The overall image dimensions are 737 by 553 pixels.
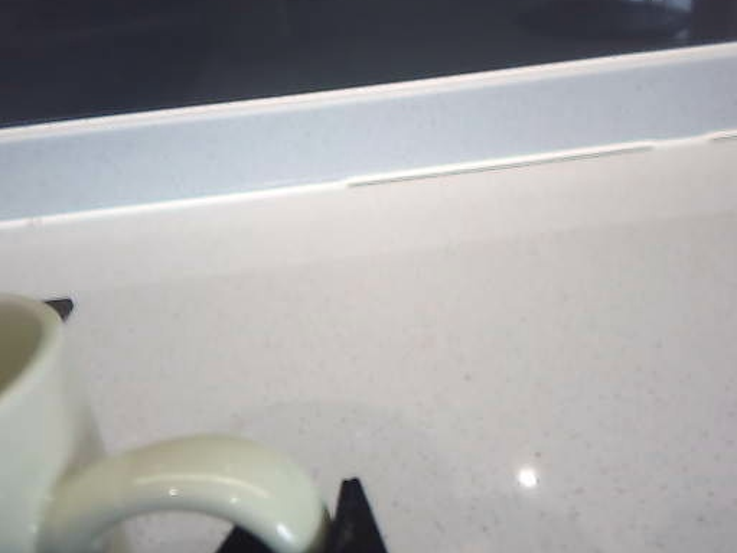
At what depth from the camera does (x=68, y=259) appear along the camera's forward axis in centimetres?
36.1

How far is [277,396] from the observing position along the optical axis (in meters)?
0.245

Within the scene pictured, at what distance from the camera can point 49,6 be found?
370 millimetres

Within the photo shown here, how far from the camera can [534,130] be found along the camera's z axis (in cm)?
40.1

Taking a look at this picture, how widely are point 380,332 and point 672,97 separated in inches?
10.17

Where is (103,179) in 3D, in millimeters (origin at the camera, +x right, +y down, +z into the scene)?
(-161, -59, 401)

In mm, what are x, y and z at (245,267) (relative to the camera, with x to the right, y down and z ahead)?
(-62, -4, 334)

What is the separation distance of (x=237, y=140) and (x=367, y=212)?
0.092m

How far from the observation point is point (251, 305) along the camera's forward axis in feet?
0.988

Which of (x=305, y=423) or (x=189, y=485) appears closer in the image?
(x=189, y=485)

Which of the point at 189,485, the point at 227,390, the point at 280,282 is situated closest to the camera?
the point at 189,485

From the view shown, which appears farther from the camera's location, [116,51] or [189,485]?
[116,51]

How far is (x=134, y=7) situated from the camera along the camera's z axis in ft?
1.225

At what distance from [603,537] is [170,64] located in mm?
340

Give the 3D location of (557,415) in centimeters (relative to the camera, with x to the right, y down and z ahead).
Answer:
(6.3, 4.6, 22.2)

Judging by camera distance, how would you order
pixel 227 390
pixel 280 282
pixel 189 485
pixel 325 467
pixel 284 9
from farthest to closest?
1. pixel 284 9
2. pixel 280 282
3. pixel 227 390
4. pixel 325 467
5. pixel 189 485

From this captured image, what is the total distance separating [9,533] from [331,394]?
16.5 cm

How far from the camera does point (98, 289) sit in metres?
0.329

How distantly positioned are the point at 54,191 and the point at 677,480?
36.7 cm

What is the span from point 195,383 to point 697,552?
0.176 m

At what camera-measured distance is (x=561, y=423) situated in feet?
0.715

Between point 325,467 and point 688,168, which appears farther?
point 688,168

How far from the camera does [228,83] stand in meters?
0.398
